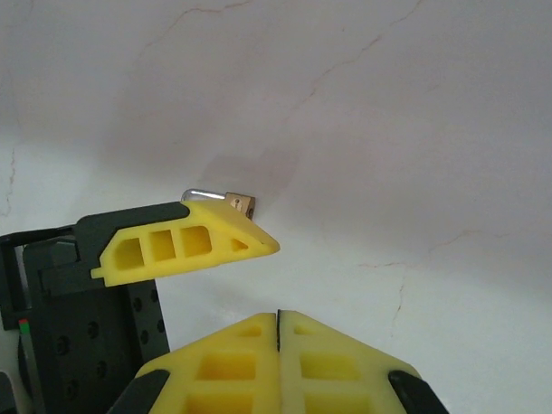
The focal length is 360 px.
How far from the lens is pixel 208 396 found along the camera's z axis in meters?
0.059

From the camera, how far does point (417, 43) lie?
0.894ft

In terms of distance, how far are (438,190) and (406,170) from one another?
28mm

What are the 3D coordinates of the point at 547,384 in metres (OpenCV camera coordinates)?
(0.187, 0.123, 0.245)

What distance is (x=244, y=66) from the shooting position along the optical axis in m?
0.322

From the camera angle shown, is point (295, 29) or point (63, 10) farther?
point (63, 10)

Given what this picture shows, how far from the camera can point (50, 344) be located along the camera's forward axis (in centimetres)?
12.2

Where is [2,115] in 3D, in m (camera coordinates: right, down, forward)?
(-0.339, -0.114, 0.433)

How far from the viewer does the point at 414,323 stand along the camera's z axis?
274 millimetres

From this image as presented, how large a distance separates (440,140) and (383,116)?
0.047m

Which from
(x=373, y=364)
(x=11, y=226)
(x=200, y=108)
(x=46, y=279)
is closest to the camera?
(x=373, y=364)

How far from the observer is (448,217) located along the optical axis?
26.6cm

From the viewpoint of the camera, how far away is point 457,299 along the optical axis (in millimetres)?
264

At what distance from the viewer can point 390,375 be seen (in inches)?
2.45

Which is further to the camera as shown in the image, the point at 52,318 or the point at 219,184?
the point at 219,184

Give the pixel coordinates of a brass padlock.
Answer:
[238,202]

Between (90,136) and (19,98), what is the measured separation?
127 millimetres

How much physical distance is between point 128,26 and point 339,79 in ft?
0.770
